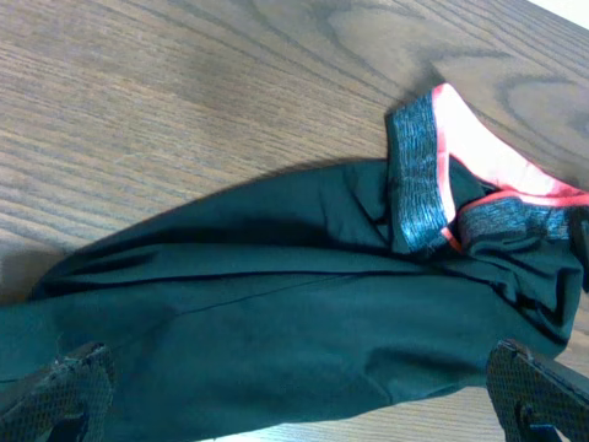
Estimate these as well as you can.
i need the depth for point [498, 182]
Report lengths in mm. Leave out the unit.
400
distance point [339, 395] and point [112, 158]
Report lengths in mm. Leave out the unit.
276
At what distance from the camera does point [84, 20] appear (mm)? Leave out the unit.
306
